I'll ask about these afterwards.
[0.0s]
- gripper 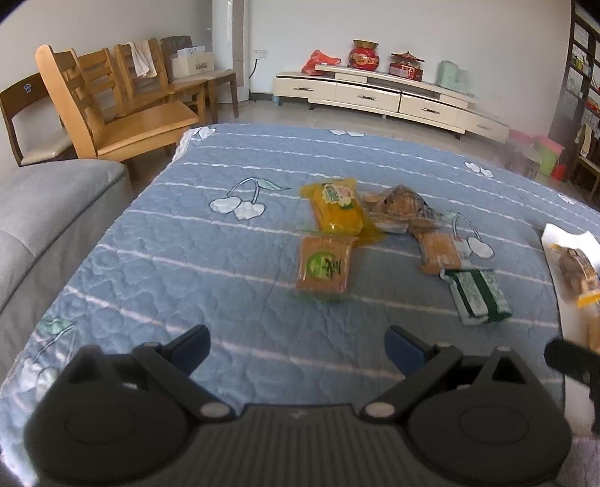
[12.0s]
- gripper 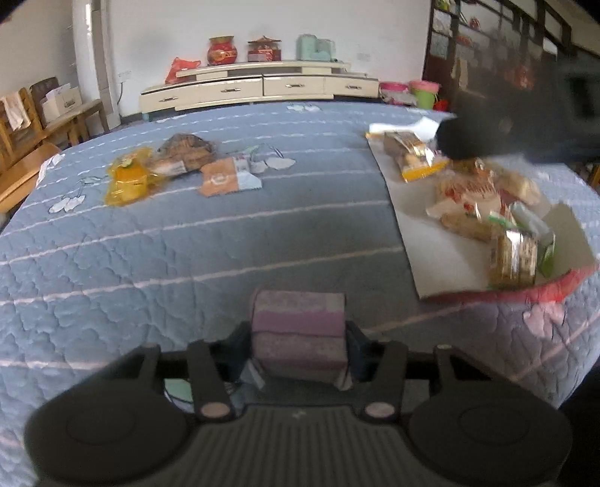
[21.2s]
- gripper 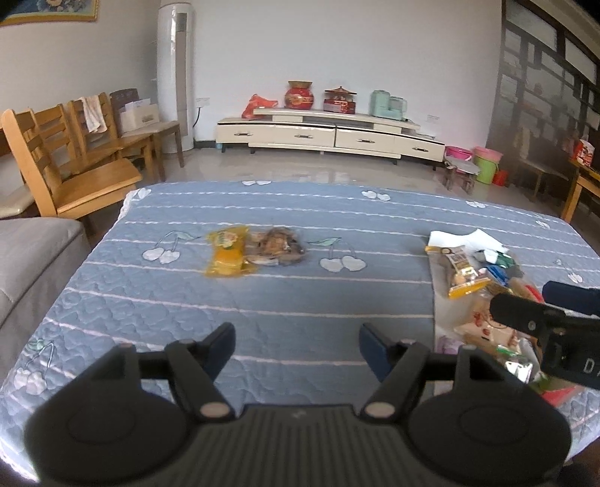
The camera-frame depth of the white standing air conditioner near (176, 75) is 2256 millimetres.
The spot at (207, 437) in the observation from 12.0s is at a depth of 49 millimetres.
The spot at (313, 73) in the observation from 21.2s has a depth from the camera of 2214 millimetres.
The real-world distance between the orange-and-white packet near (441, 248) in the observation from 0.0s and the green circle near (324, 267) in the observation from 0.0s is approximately 113 millimetres.
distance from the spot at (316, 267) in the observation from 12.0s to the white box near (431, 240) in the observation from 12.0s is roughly 98 millimetres
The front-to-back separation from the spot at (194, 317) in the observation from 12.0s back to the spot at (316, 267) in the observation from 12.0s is 32 millimetres.
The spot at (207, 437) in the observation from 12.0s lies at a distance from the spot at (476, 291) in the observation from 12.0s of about 187 millimetres.
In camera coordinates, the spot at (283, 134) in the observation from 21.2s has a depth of 2386 millimetres.
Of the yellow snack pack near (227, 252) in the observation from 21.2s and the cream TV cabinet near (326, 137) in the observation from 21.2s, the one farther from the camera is the cream TV cabinet.
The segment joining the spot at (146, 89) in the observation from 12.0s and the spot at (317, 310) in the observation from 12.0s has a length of 2967 millimetres.
